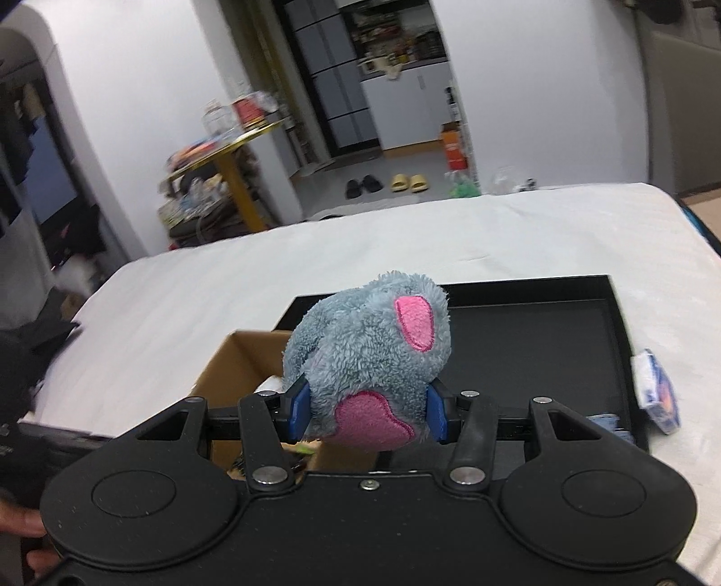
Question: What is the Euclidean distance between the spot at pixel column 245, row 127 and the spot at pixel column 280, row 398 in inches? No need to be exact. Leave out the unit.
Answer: 48

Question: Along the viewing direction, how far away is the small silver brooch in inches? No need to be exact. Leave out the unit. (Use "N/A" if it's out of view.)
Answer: N/A

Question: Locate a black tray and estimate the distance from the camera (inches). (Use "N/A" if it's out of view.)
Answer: column 536, row 338, 12 inches

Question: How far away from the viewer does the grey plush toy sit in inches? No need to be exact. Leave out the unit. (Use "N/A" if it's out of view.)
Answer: 4

